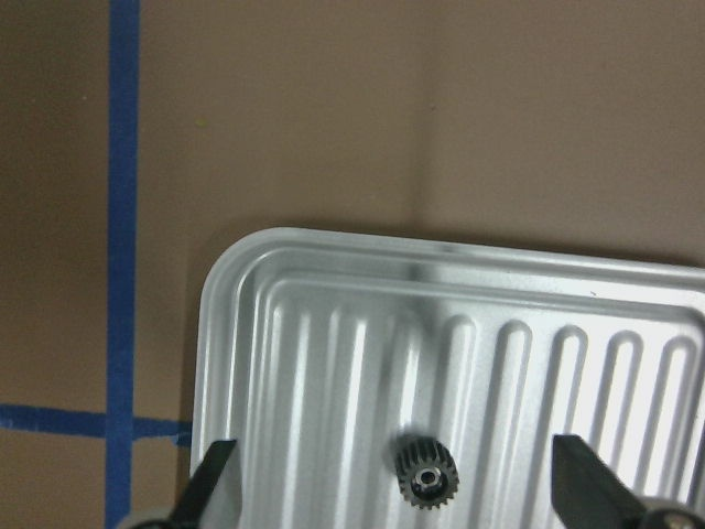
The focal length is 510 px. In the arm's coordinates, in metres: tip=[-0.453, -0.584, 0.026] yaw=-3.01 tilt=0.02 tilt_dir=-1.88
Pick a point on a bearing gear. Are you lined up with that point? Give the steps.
Bearing gear: pixel (426, 473)
Spot straight below the gripper: (386, 412)
Error right in the image ≈ 0.014 m
Error up in the image ≈ -0.021 m
Image right, in the arm's axes = (cos(yaw), sin(yaw)) = (cos(-3.01), sin(-3.01)) = (-0.991, -0.131)
Image up, in the arm's axes = (-sin(yaw), cos(yaw)) = (0.131, -0.991)
Move = error right × image right + error up × image up = 0.014 × (-0.991, -0.131) + (-0.021) × (0.131, -0.991) = (-0.017, 0.019) m
Goal = tip + move = (-0.453, -0.584) + (-0.017, 0.019) = (-0.470, -0.565) m
Length of the move = √((-0.017)² + 0.019²) = 0.025 m
Lined up (within 0.02 m)? 0.025 ≥ 0.02, so no
